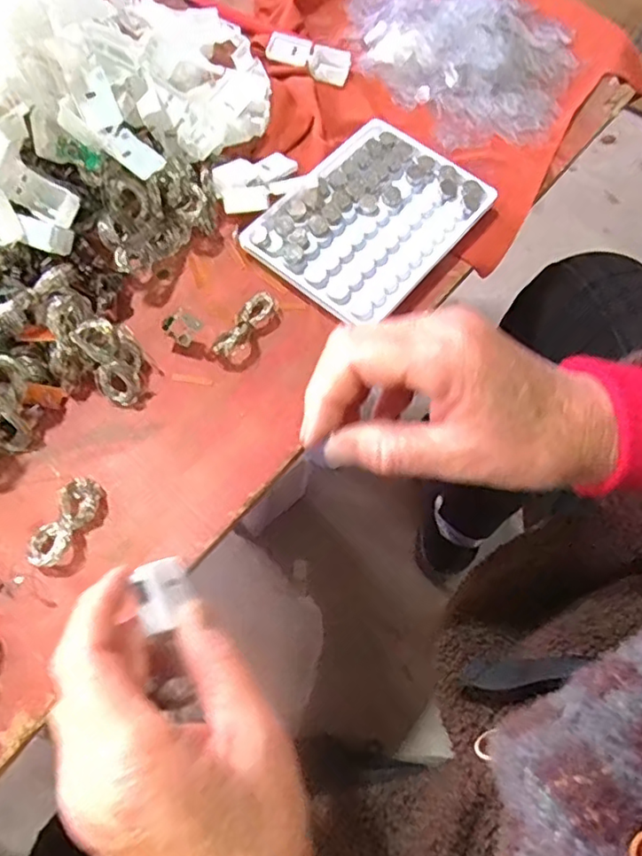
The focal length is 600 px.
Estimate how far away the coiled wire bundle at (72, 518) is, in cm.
27.6
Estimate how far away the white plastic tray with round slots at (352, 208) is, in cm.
35.0
